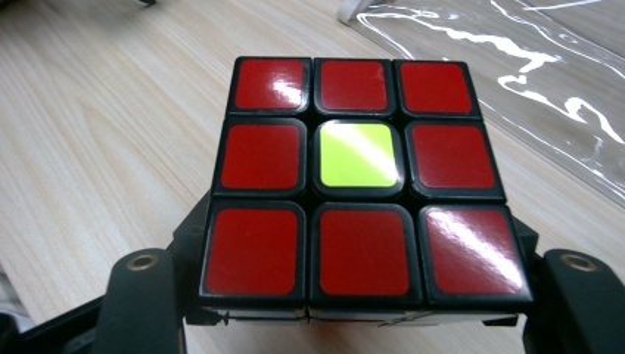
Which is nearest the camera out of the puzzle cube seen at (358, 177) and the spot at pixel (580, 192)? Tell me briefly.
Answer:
The puzzle cube seen at (358, 177), I think.
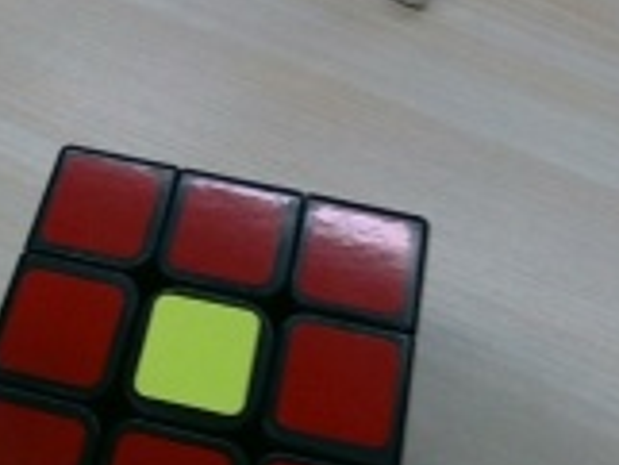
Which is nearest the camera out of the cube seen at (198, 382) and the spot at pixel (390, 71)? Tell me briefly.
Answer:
The cube seen at (198, 382), I think.
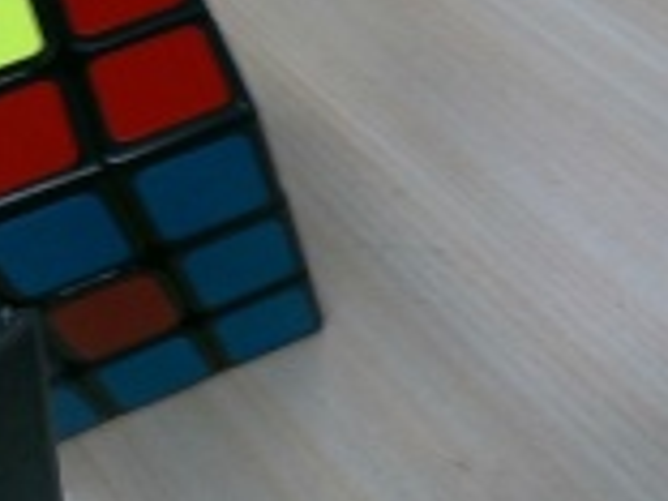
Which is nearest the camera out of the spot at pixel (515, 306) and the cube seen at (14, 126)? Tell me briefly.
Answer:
The cube seen at (14, 126), I think.
